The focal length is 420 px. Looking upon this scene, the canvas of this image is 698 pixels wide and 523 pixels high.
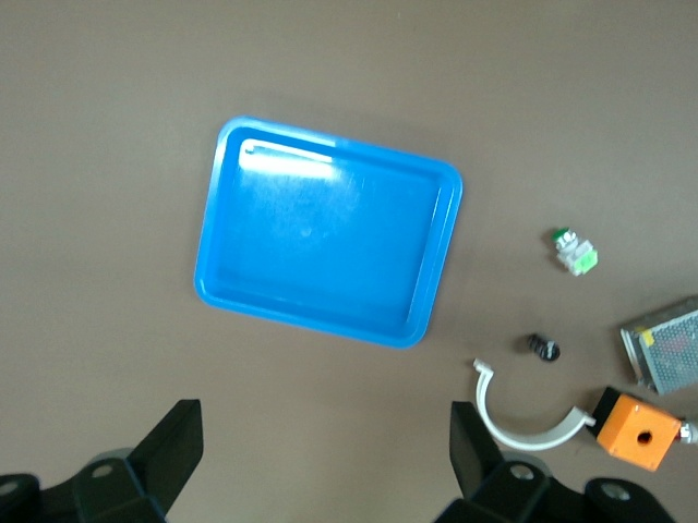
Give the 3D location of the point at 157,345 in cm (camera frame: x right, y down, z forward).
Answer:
(-29.4, 12.0, 63.4)

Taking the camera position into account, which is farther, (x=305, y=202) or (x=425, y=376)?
(x=425, y=376)

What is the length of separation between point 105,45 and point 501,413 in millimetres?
772

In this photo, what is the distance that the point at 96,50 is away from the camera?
0.570 m

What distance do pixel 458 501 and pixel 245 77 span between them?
1.958 ft

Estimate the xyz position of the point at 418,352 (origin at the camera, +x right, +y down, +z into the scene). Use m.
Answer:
(0.098, 0.128, 0.629)

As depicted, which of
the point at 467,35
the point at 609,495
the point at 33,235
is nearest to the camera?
the point at 609,495

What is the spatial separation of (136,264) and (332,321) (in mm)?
298

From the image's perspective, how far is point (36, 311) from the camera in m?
0.629

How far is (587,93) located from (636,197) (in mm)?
161

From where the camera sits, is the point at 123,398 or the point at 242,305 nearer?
the point at 242,305

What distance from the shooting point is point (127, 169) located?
59.4cm

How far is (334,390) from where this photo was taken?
640mm

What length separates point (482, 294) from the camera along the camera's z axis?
2.011 ft

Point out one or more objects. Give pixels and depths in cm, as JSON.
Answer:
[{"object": "blue tray", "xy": [327, 234], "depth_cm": 60.2}]

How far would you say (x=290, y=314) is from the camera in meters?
0.596

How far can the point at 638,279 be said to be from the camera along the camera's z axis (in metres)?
0.605

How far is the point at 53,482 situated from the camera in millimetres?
673
